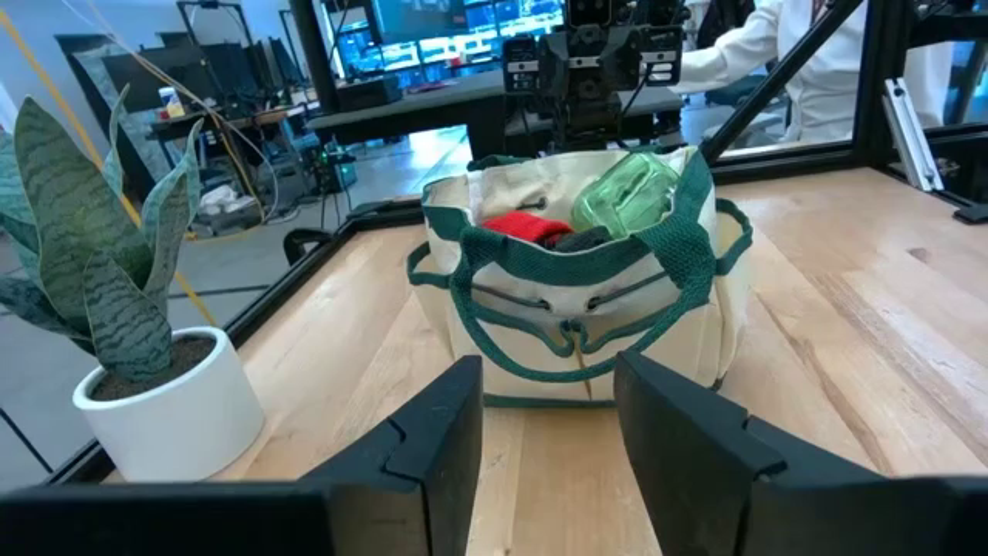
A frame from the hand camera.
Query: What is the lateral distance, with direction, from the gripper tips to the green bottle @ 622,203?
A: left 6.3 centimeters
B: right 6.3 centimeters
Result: B
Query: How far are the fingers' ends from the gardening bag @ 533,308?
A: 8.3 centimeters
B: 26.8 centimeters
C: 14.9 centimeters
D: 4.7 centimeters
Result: C
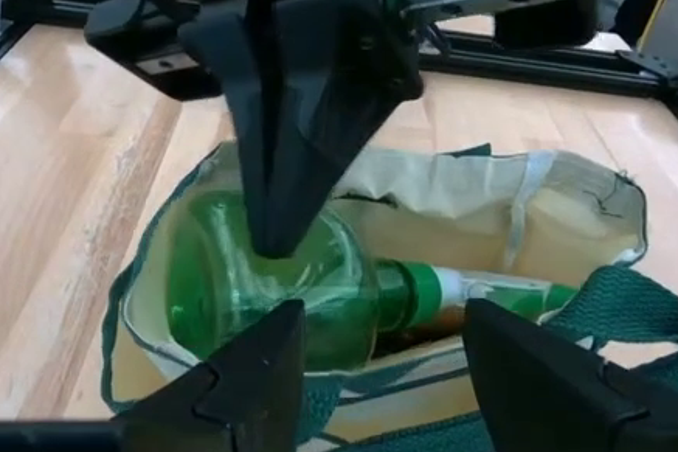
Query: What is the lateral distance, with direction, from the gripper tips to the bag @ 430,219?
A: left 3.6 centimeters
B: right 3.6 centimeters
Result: B
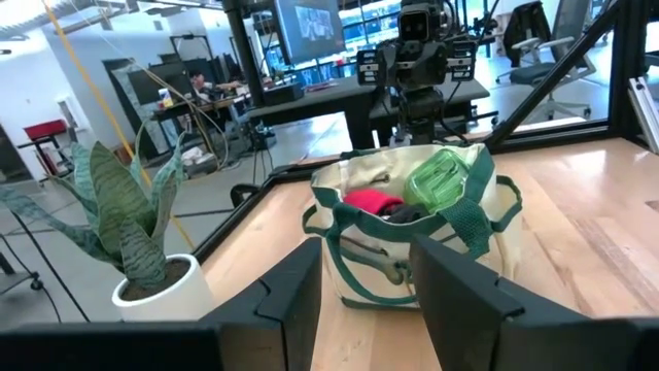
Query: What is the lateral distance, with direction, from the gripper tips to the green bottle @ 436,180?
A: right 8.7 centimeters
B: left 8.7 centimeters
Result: A
